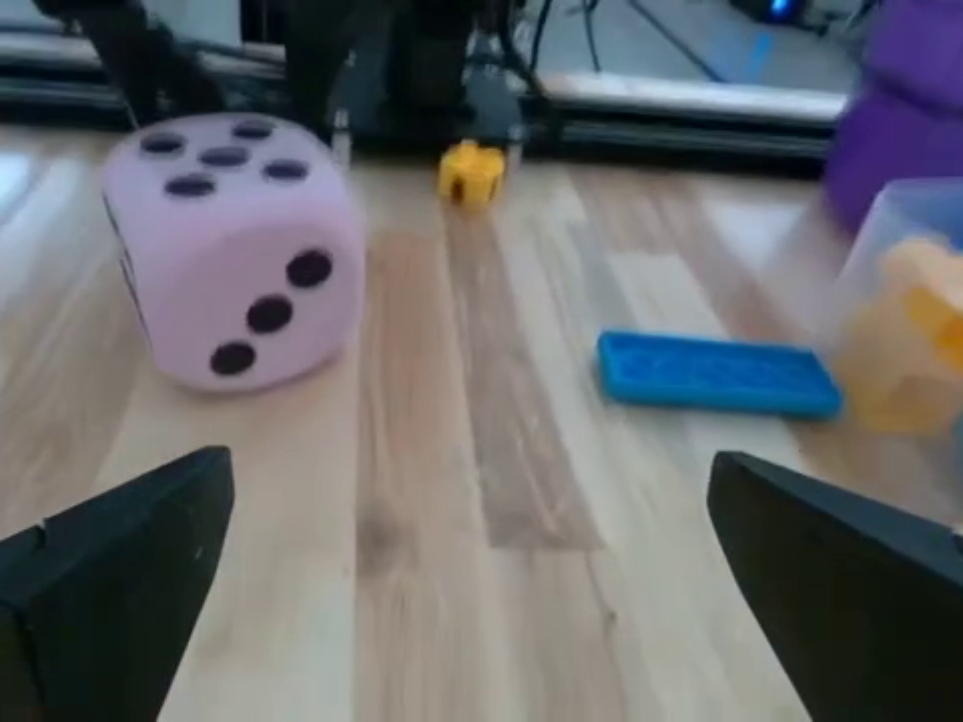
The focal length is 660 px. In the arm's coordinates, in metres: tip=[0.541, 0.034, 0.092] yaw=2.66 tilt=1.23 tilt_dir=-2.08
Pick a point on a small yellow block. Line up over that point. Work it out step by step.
Small yellow block: at (470, 175)
Spot straight below the gripper: (424, 718)
Offset right in the picture ≈ 0.024 m
Offset up in the picture ≈ 0.280 m
Picture right, in the arm's axes = (cos(yaw), sin(yaw)) = (cos(2.66), sin(2.66)) = (-0.886, 0.463)
Picture up, in the arm's axes = (-sin(yaw), cos(yaw)) = (-0.463, -0.886)
Move = offset right · picture right + offset up · picture up = 0.024 · (-0.886, 0.463) + 0.280 · (-0.463, -0.886) = (-0.151, -0.237) m
Goal = tip + move = (0.541, 0.034) + (-0.151, -0.237) = (0.390, -0.203) m
Distance to move = √((-0.151)² + (-0.237)²) = 0.281 m
Lined up before moving (within 0.02 m)? 0.281 ≥ 0.02, so no
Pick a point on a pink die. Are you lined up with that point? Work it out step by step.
Pink die: at (233, 245)
Spot straight below the gripper: (424, 718)
Offset right in the picture ≈ -0.067 m
Offset up in the picture ≈ 0.111 m
Picture right, in the arm's axes = (cos(yaw), sin(yaw)) = (cos(2.66), sin(2.66)) = (-0.886, 0.463)
Picture up, in the arm's axes = (-sin(yaw), cos(yaw)) = (-0.463, -0.886)
Move = offset right · picture right + offset up · picture up = -0.067 · (-0.886, 0.463) + 0.111 · (-0.463, -0.886) = (0.008, -0.129) m
Goal = tip + move = (0.541, 0.034) + (0.008, -0.129) = (0.549, -0.095) m
Distance to move = √(0.008² + (-0.129)²) = 0.129 m
Lined up (within 0.02 m)? 0.129 ≥ 0.02, so no
